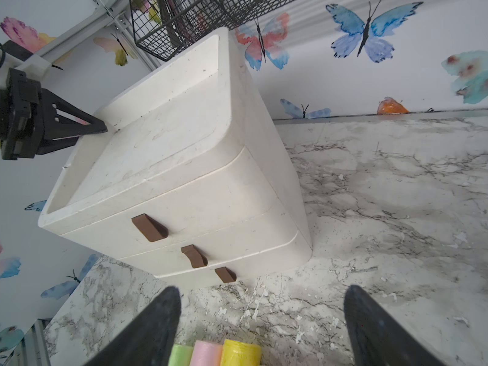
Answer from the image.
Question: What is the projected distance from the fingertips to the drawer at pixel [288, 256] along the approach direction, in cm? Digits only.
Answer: 16

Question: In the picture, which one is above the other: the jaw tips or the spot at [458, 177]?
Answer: the spot at [458, 177]

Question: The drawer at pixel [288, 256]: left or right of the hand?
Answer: right

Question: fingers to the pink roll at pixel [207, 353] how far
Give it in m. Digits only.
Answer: 0.25

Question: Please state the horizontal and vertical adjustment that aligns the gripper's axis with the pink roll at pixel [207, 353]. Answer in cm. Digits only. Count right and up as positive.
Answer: -7, -23

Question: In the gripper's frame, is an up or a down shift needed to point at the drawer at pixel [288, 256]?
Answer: down

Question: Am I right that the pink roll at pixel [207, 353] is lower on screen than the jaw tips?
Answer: yes

